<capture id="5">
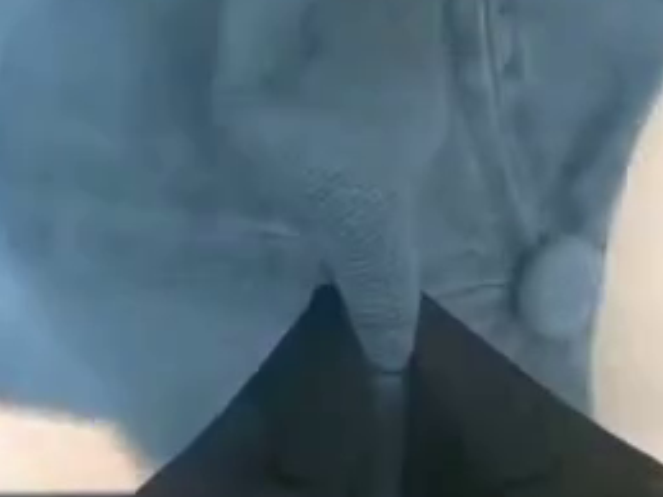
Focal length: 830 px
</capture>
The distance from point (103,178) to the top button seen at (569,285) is 8 cm.
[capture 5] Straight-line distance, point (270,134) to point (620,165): 6 cm.
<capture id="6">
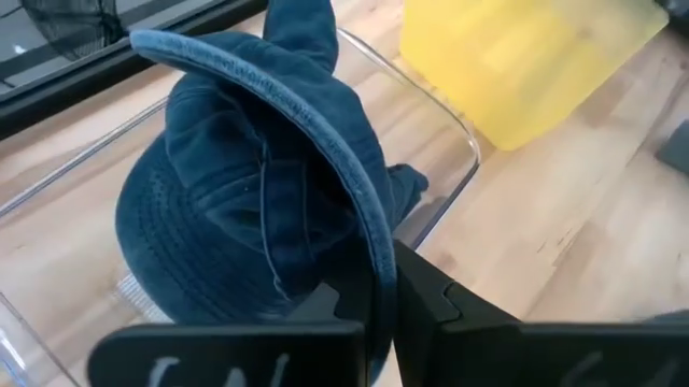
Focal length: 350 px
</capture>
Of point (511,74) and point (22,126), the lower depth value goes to point (22,126).
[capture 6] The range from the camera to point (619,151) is 39 cm.
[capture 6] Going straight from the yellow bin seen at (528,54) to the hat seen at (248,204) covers 43 cm.
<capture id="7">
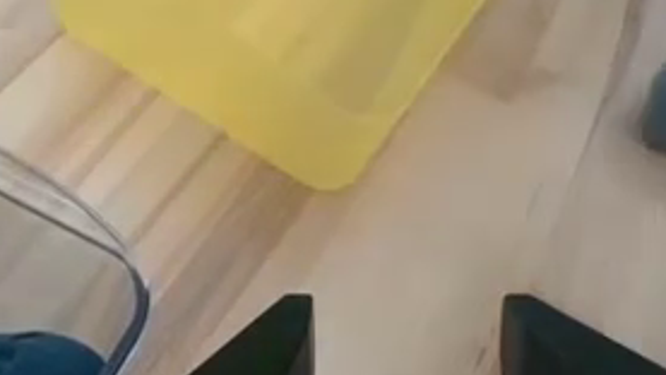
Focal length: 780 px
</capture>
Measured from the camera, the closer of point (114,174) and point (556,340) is point (556,340).
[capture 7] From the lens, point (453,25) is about 46 cm away.
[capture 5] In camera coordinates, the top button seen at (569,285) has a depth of 15 cm.
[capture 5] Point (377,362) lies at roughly 9 cm from the camera.
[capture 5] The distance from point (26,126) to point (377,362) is 8 cm.
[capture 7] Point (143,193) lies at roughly 35 cm from the camera.
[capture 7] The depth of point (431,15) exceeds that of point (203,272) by 13 cm.
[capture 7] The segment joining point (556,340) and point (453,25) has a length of 39 cm.
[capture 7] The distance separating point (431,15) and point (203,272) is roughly 22 cm.
